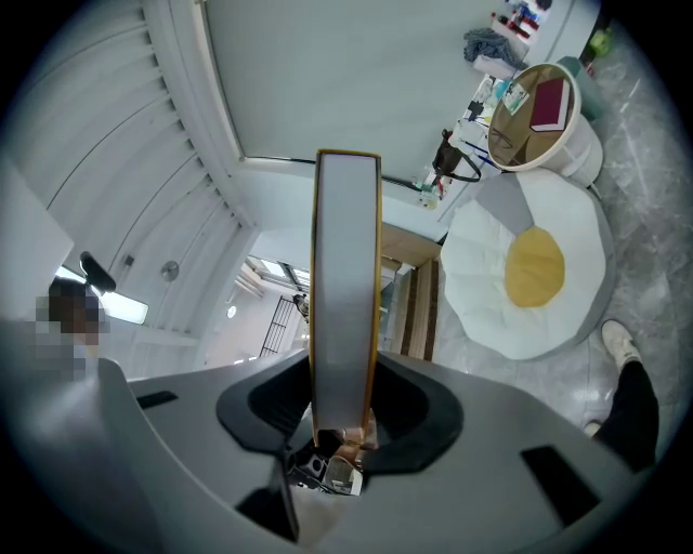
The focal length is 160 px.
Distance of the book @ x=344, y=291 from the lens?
Approx. 0.3 feet.
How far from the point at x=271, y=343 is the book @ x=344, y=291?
Approx. 24.5 feet.
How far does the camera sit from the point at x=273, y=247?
Approx. 11.0 feet.
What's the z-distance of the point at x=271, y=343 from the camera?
Approx. 20.3 feet.
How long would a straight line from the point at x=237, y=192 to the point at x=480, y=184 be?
Approx. 9.3 feet.
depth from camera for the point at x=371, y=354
Approx. 0.3 feet.
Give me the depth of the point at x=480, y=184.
Approx. 3.3 feet.
